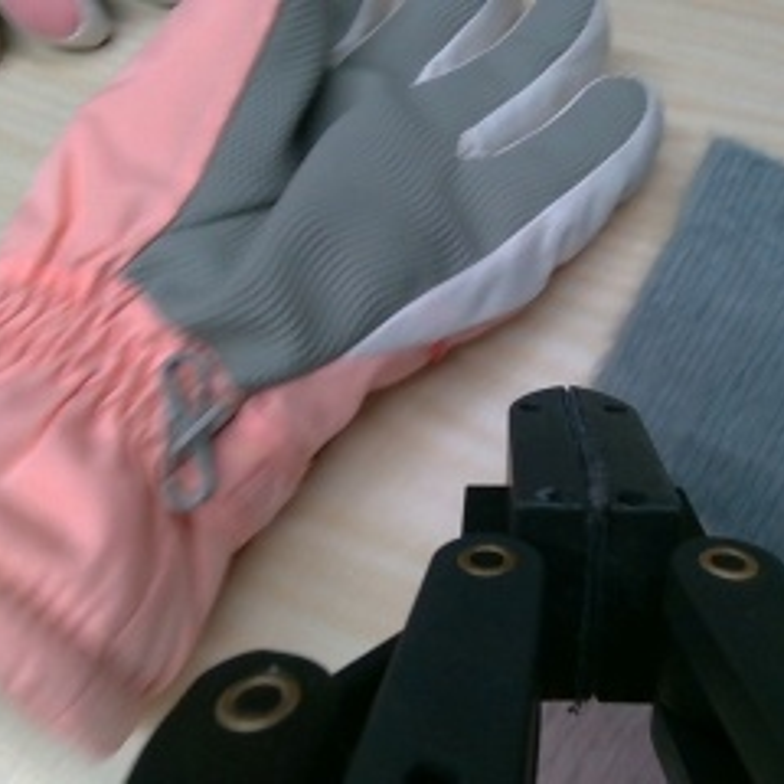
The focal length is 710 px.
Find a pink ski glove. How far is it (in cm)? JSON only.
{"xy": [210, 308], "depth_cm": 13.0}
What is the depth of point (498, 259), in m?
0.155
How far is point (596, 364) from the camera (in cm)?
16.7
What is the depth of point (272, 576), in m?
0.150
